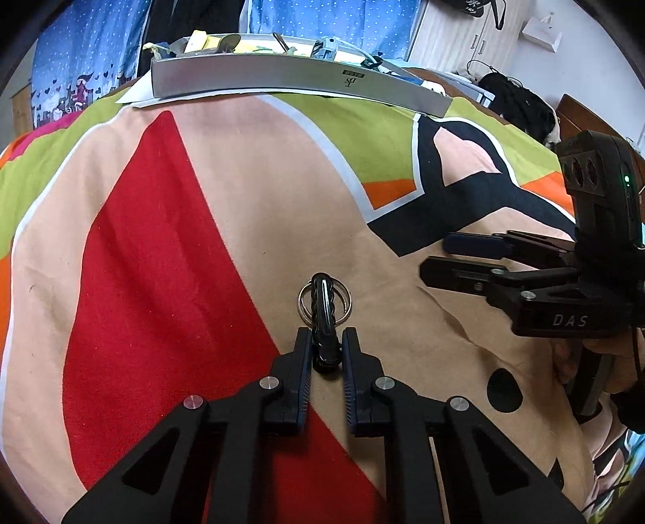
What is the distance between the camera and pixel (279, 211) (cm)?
15.3 centimetres.
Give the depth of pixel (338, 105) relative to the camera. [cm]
19.6 centimetres.
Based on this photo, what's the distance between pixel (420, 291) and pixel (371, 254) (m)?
0.042 metres.
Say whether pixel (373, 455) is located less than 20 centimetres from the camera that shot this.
Yes.
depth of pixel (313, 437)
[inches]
3.3 inches.
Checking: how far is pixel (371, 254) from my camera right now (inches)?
6.5 inches.
